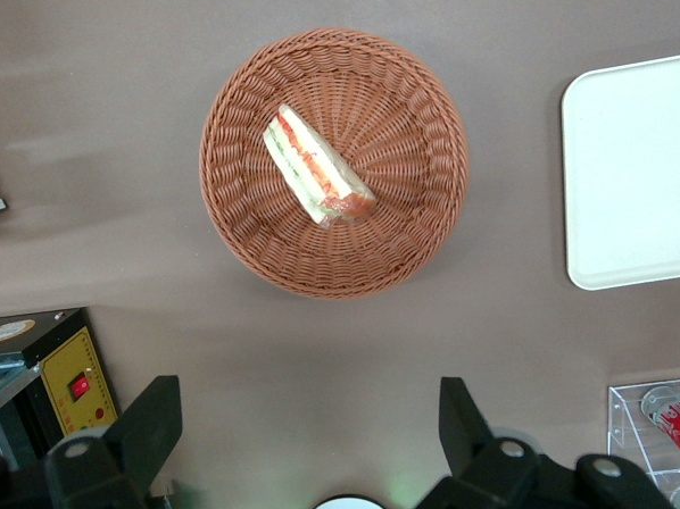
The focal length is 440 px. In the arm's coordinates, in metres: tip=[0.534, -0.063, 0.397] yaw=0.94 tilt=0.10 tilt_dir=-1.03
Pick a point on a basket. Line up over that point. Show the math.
Basket: at (362, 91)
Spot straight below the gripper: (347, 203)
Error right in the image ≈ 0.017 m
Error up in the image ≈ 0.129 m
Image right, in the arm's axes = (cos(yaw), sin(yaw)) = (cos(0.94), sin(0.94)) = (0.590, 0.808)
Image up, in the arm's axes = (-sin(yaw), cos(yaw)) = (-0.808, 0.590)
Move = error right × image right + error up × image up = 0.017 × (0.590, 0.808) + 0.129 × (-0.808, 0.590) = (-0.094, 0.090) m
Target = tip + move = (0.534, -0.063) + (-0.094, 0.090) = (0.440, 0.027) m
Distance to move = √((-0.094)² + 0.090²) = 0.130 m
Lined up to begin with (within 0.02 m)? 0.130 ≥ 0.02, so no
